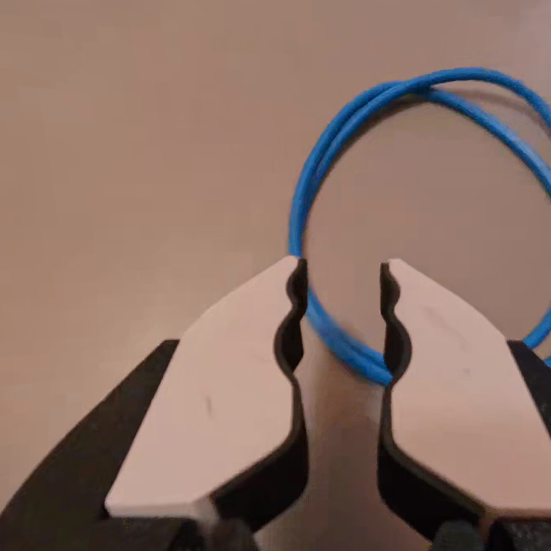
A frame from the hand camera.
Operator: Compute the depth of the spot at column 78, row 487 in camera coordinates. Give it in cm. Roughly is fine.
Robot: 7 centimeters
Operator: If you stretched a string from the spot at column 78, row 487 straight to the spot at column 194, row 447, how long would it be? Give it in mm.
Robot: 17 millimeters
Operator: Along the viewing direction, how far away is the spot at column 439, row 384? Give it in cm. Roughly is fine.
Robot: 8 centimeters
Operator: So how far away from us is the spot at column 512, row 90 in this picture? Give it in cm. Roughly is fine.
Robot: 21 centimeters
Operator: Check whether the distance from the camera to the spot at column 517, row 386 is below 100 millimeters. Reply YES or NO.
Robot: YES
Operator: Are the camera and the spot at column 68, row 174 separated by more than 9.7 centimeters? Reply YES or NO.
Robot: YES
